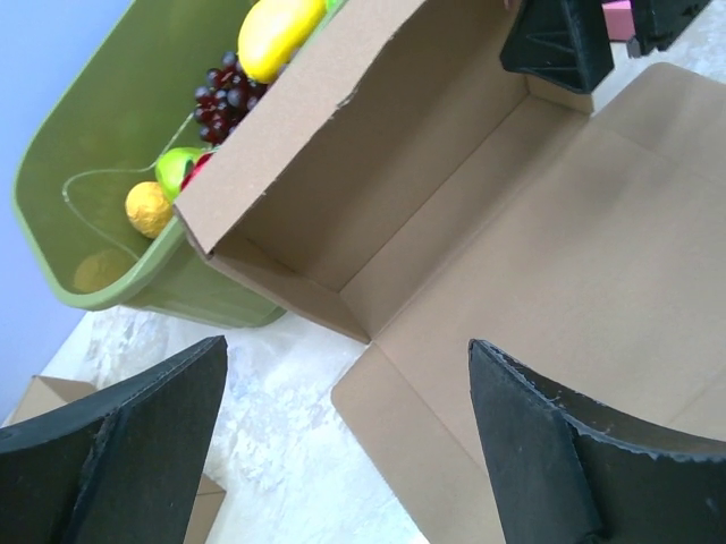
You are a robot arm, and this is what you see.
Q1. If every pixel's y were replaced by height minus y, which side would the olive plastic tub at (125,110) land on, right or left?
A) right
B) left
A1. B) left

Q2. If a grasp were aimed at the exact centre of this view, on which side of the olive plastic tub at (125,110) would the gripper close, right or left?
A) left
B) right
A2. B) right

